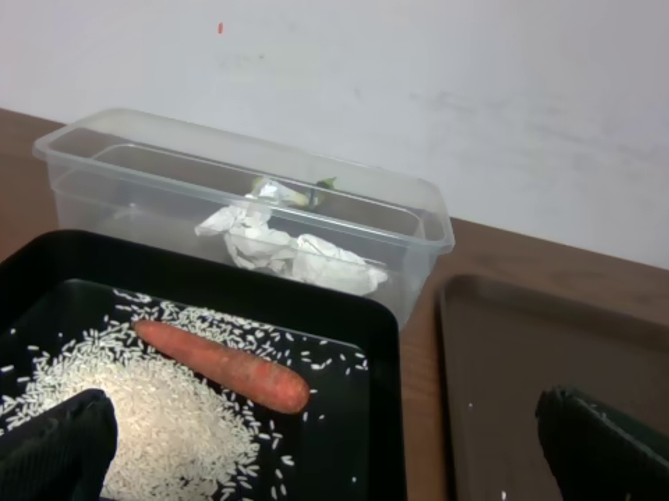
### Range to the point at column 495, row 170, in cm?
59.7 cm

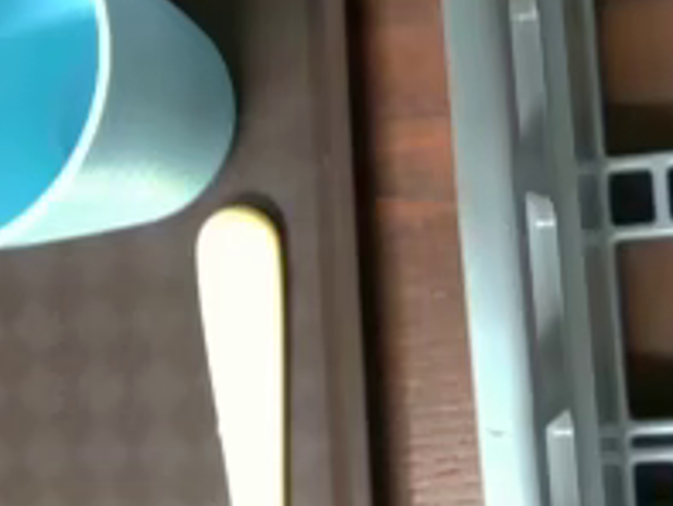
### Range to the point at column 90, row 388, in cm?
30.6 cm

